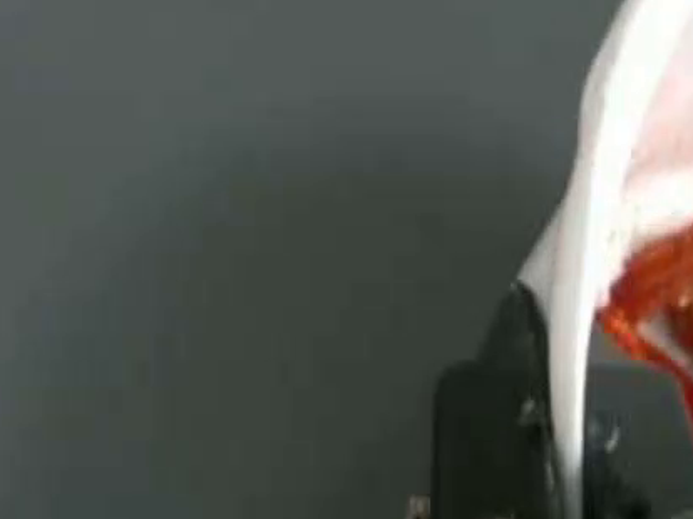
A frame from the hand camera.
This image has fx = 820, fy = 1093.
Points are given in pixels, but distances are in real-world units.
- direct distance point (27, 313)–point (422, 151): 4.6 inches
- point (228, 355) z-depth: 8.9 inches
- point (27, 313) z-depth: 8.8 inches
